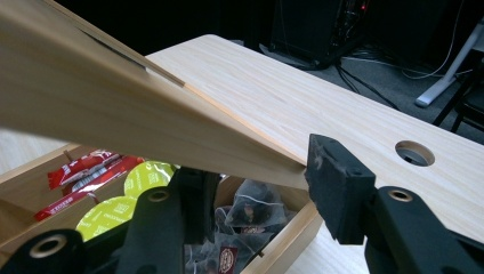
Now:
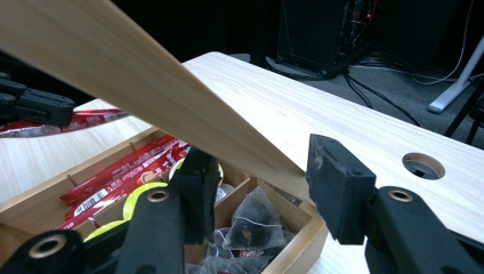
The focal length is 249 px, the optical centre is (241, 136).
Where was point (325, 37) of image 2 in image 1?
[320, 26]
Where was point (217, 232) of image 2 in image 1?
[219, 209]
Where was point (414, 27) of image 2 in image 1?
[407, 22]
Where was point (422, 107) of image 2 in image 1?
[410, 101]
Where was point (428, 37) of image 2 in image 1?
[420, 31]
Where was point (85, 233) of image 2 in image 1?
[85, 209]
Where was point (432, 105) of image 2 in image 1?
[419, 99]
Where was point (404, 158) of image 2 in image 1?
[397, 145]
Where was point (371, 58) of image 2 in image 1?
[363, 51]
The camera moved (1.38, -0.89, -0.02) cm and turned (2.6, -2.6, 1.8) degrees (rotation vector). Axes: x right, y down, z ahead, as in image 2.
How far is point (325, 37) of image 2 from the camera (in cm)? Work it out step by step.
Match in image 1: (320, 26)
Lens distortion: small
Without the rotation = (320, 26) rotated by (-2.6, 2.6, -1.8) degrees = (328, 35)
Parallax in x = 328 - 325 = 3 px, too small to triangulate
Depth by eye ≈ 156.6 cm
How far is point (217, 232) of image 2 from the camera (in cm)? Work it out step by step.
Match in image 1: (219, 209)
Lens distortion: small
Without the rotation = (219, 209) rotated by (-2.6, 2.6, -1.8) degrees = (233, 222)
Parallax in x = 233 - 217 = 16 px
Pixels from centre = 233 - 241 = -8 px
Depth = (focal length × move right - pixels from centre × move ahead) / parallax = (249 × 1.38 - (-8) × (-0.02)) / 16 = (343.62 - 0.16) / 16 = 343.46 / 16 = 21.5 cm
